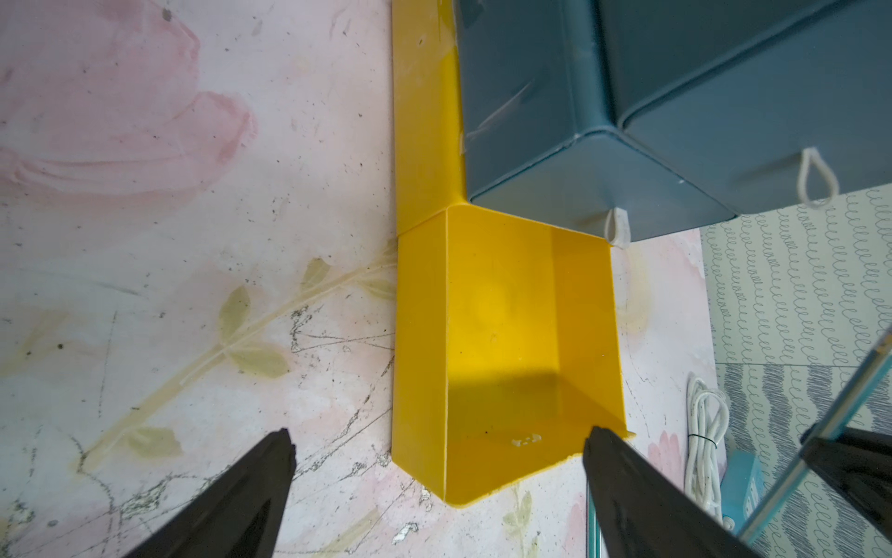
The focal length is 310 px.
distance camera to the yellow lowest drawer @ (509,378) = 266 mm
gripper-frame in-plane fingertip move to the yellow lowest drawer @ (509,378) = 59 mm right and 108 mm down
